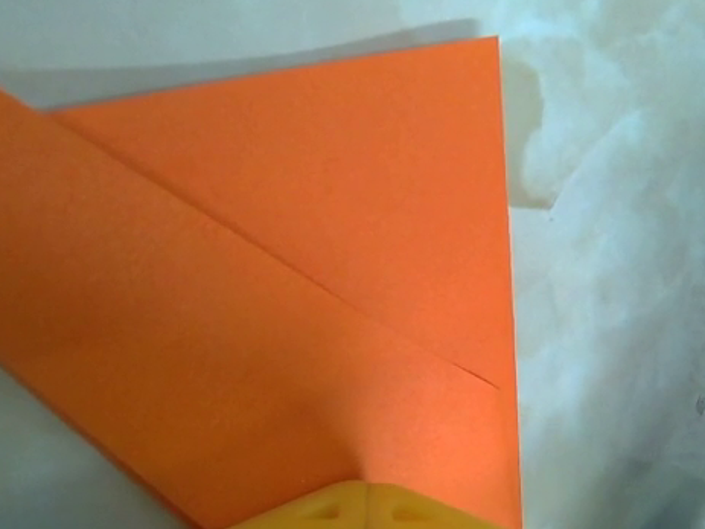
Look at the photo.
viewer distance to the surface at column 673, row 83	5.0 inches
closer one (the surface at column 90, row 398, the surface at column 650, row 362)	the surface at column 90, row 398
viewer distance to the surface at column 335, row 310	3.3 inches
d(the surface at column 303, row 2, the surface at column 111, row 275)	1.5 inches
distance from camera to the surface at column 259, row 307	3.0 inches
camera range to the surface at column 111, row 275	2.5 inches
